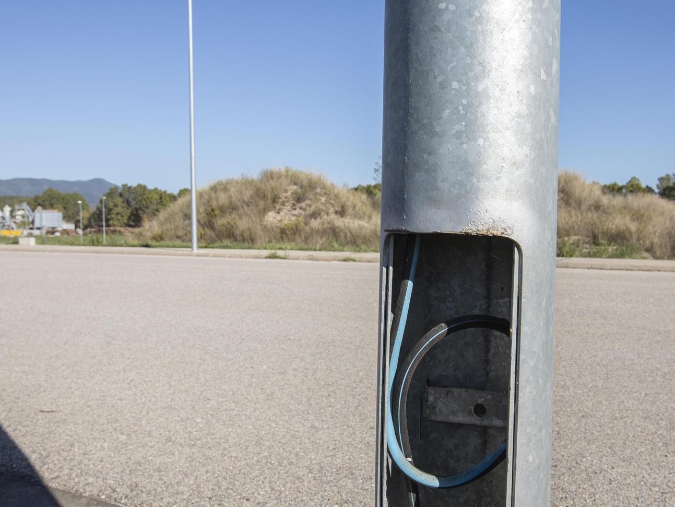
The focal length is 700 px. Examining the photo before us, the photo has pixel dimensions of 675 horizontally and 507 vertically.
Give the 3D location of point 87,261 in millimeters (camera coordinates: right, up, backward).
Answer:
(-6199, -190, -17865)

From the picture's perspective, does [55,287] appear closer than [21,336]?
No

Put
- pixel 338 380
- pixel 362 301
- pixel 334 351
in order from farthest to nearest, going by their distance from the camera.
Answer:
pixel 362 301 → pixel 334 351 → pixel 338 380

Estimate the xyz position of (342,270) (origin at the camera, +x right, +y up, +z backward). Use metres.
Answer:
(0.11, -0.35, -14.37)

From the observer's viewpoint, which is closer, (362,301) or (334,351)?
(334,351)

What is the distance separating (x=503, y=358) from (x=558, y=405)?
3.33 metres

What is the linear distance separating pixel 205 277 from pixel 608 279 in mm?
7266

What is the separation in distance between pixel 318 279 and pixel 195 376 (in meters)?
6.93

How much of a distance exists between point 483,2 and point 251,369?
15.1ft

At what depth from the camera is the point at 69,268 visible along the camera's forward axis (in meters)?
15.1

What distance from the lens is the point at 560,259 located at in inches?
707

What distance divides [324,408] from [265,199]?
25.9m

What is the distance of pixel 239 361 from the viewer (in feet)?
18.7

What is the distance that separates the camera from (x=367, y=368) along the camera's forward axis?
5.44 m

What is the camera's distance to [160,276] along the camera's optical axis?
42.4 feet

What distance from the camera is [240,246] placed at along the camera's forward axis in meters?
24.5

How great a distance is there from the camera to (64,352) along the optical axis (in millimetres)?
6192

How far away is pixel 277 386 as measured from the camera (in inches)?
194

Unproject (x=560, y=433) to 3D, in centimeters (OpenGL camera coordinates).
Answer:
(124, -100, -381)

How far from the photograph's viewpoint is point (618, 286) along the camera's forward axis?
11.1 m

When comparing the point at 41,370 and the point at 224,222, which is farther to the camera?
the point at 224,222

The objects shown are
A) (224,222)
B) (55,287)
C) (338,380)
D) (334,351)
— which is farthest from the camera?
(224,222)

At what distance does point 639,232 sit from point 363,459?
69.0ft
